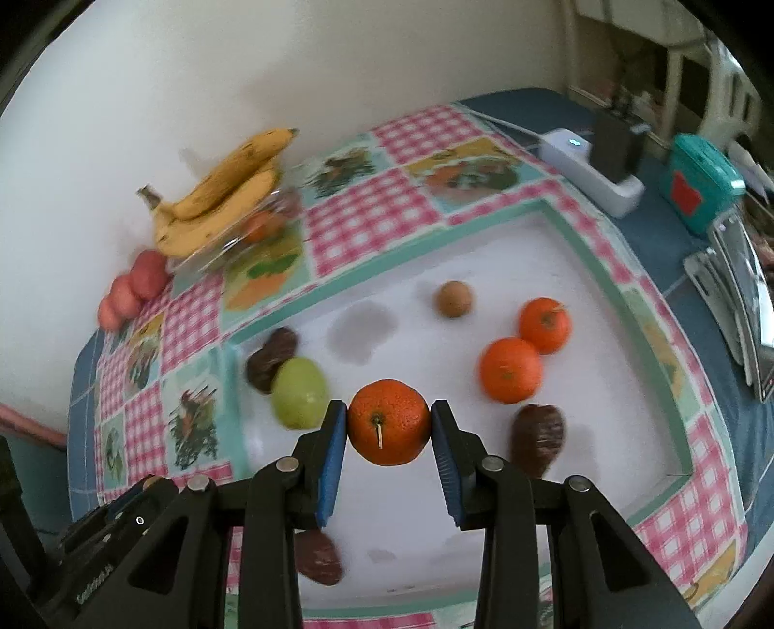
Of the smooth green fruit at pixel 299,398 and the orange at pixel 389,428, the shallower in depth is the orange.
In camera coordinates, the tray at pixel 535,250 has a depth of 8.1 inches.
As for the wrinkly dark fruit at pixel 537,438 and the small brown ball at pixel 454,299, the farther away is the small brown ball.
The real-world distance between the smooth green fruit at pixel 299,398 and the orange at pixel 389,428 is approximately 3.6 inches.
